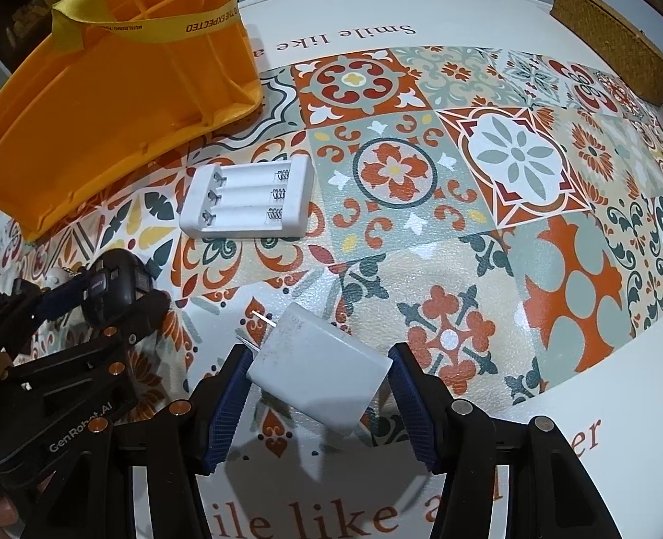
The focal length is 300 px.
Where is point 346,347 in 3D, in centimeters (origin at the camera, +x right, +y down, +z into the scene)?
(0.5, 2.8, 10.5)

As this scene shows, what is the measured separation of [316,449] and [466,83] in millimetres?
277

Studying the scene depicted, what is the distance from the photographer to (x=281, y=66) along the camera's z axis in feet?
0.729

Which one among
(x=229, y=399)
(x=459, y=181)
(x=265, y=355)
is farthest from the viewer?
(x=459, y=181)

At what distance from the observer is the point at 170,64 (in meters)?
0.129

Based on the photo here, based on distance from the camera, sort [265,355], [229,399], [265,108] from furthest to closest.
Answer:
[265,108]
[265,355]
[229,399]

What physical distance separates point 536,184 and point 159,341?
25.4 centimetres

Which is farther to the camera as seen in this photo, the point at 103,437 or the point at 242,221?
the point at 242,221

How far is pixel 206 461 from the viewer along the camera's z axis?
2.27 inches

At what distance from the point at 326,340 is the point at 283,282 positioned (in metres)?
0.055

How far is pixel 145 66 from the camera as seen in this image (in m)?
0.122

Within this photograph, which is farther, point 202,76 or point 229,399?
point 202,76

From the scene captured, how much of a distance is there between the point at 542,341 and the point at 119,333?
0.692ft

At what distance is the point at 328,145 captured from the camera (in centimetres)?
18.0

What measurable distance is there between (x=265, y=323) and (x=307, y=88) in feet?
0.598

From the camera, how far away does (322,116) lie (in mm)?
191

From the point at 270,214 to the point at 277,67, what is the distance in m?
0.170

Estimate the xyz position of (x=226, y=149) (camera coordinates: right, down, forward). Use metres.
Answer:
(-0.074, -0.087, 0.191)

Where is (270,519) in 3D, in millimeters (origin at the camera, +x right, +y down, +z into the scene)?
(-30, 129, 110)

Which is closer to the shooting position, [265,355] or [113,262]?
[265,355]

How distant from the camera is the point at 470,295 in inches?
5.44

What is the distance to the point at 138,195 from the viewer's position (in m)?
0.191

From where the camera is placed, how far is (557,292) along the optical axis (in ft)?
0.431
